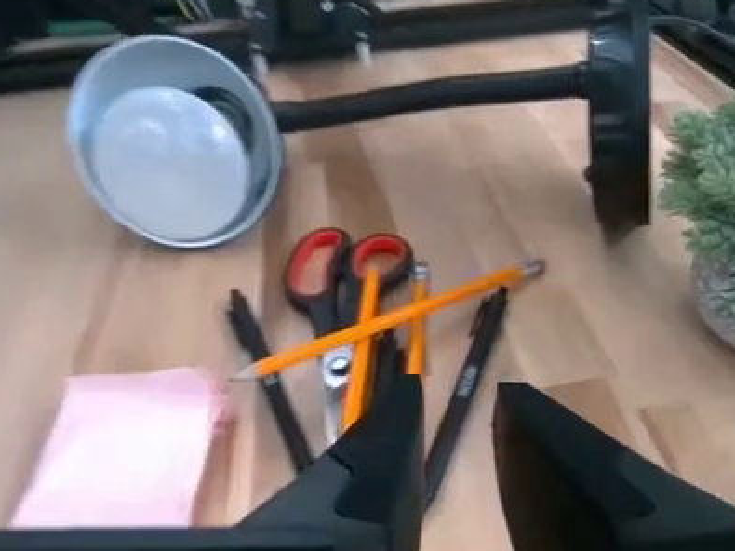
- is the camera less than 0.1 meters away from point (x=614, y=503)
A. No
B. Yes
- B. Yes
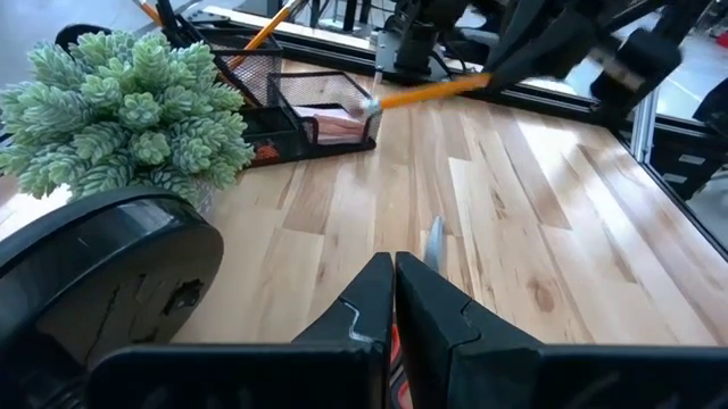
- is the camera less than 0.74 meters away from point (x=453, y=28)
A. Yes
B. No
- A. Yes
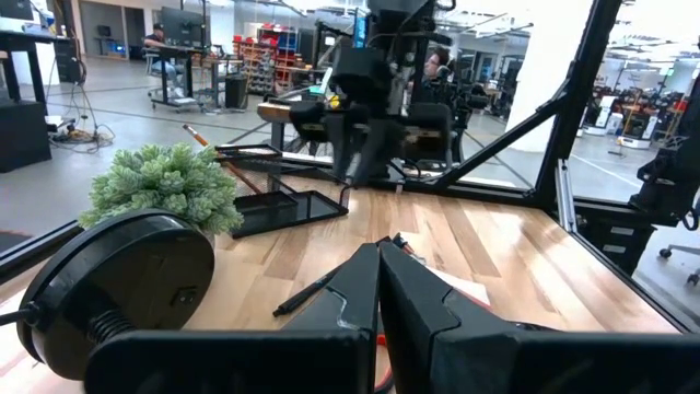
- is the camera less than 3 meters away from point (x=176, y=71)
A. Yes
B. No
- B. No
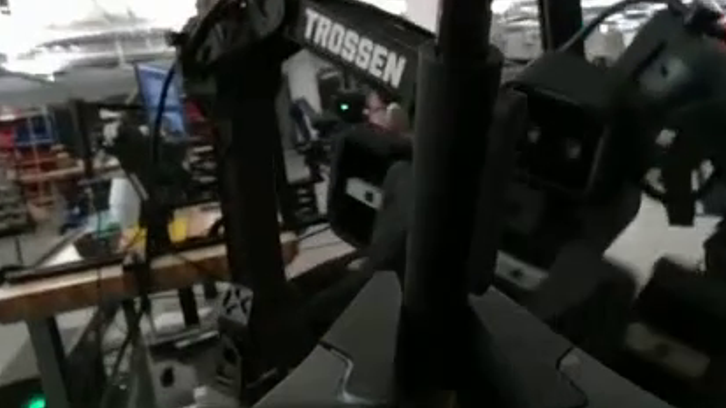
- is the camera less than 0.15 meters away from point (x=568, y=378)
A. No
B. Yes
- B. Yes
